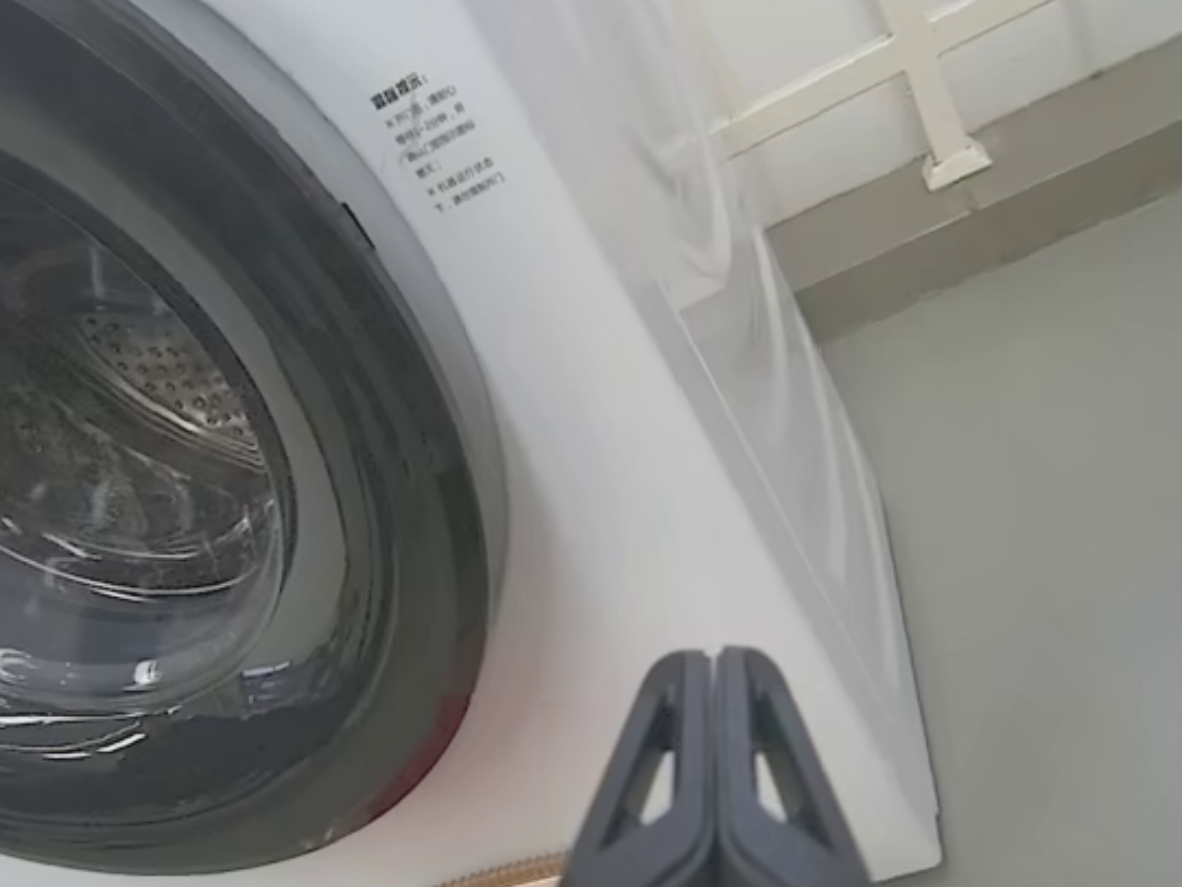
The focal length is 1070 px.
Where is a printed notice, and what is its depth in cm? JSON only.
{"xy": [422, 108], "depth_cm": 36.1}
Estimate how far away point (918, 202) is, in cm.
113.1
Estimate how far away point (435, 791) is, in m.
0.550
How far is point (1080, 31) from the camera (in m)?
1.170
